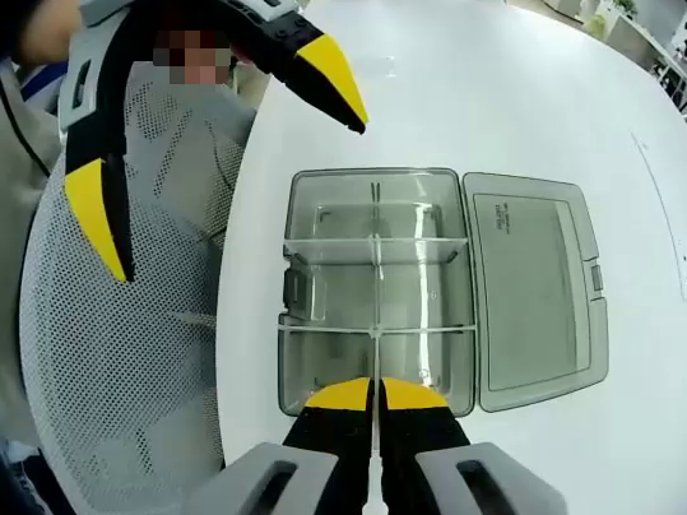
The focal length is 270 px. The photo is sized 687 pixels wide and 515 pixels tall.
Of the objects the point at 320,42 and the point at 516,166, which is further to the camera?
the point at 516,166

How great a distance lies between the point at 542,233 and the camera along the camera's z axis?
0.554ft

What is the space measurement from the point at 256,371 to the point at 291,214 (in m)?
0.13

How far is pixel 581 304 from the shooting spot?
14.7cm

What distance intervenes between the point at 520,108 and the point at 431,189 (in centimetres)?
20.1

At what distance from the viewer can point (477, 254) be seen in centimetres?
16.7

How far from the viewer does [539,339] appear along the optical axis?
0.15 meters

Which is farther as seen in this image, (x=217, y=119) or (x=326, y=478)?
(x=217, y=119)

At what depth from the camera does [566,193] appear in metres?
0.16

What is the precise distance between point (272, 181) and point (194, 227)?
91 mm

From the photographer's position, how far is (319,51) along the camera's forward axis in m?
0.09

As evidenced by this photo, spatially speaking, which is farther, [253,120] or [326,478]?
[253,120]

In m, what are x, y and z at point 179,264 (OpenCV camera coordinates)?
(-0.158, 0.006, 0.222)

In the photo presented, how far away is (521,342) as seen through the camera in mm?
148

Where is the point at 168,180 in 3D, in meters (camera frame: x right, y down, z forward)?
(-0.172, -0.074, 0.214)

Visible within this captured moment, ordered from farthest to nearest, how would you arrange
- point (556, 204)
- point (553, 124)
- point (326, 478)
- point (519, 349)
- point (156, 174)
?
point (553, 124) > point (156, 174) > point (556, 204) > point (519, 349) > point (326, 478)

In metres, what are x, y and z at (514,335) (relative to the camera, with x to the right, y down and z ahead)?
(0.115, 0.054, 0.151)

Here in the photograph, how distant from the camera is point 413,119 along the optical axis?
0.802ft

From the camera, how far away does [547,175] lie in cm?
20.7

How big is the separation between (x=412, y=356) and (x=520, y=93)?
0.34 metres

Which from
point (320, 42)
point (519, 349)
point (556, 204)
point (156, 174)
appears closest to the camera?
point (320, 42)

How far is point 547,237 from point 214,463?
0.36 m

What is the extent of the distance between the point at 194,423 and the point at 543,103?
535 millimetres
